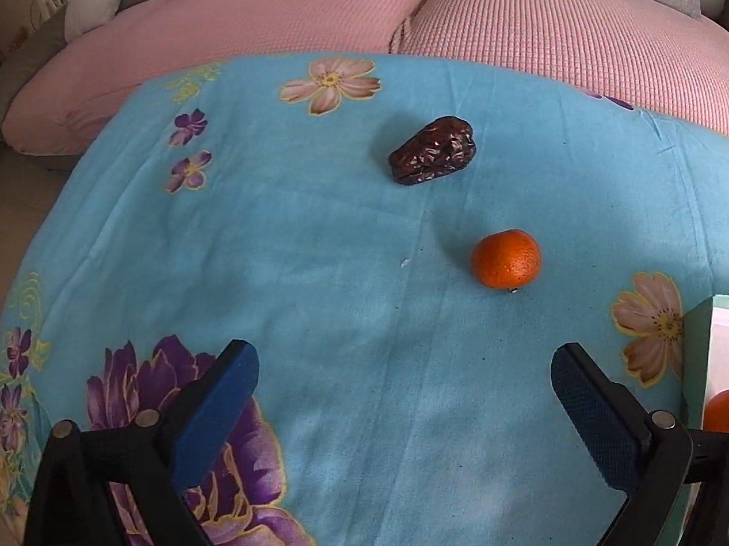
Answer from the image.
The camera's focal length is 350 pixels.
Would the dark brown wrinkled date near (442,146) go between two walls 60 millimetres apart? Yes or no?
yes
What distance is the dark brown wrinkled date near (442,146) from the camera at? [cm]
Close to 20.1 centimetres.
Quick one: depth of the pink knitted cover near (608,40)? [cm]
Roughly 32.1 centimetres.
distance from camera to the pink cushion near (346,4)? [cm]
About 40.4 centimetres from the camera.
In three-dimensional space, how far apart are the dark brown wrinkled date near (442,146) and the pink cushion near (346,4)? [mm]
I get 353 millimetres.
